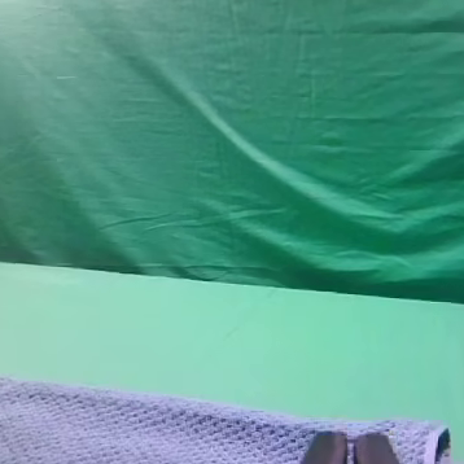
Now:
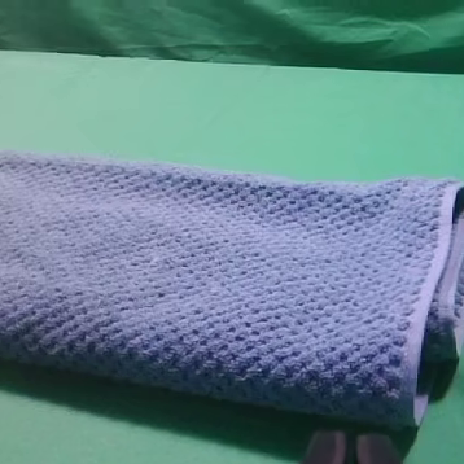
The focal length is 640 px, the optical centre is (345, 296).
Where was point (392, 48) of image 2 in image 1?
[380, 276]
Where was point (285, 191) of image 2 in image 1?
[287, 430]
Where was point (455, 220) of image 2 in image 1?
[438, 461]
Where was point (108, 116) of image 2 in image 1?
[127, 336]
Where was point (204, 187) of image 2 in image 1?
[214, 423]
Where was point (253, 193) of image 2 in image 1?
[258, 430]
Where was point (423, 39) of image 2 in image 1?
[408, 270]
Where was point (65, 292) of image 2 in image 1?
out of view
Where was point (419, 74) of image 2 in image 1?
[405, 300]
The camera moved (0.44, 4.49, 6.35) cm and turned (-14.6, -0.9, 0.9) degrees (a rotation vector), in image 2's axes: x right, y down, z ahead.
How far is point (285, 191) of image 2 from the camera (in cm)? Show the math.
In image 1: (287, 430)
Lens distortion: small
Corrected for the turn = (287, 430) rotated by (14.6, 0.9, -0.9) degrees = (299, 266)
Parallax in y = 266 - 191 = 75 px
Pixels from centre = 266 - 296 = -30 px
Depth = (focal length * move down - pixels from centre * move ahead) / parallax = (640 * 4.49 - (-30) * 6.35) / 75 = (2873.6 - (-190.5)) / 75 = 3064.1 / 75 = 40.9 cm
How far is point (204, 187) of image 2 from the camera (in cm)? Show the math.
In image 1: (214, 423)
Lens distortion: small
Corrected for the turn = (214, 423) rotated by (14.6, 0.9, -0.9) degrees = (227, 260)
Parallax in y = 260 - 187 = 73 px
Pixels from centre = 260 - 296 = -36 px
Depth = (focal length * move down - pixels from centre * move ahead) / parallax = (640 * 4.49 - (-36) * 6.35) / 73 = (2873.6 - (-228.6)) / 73 = 3102.2 / 73 = 42.5 cm
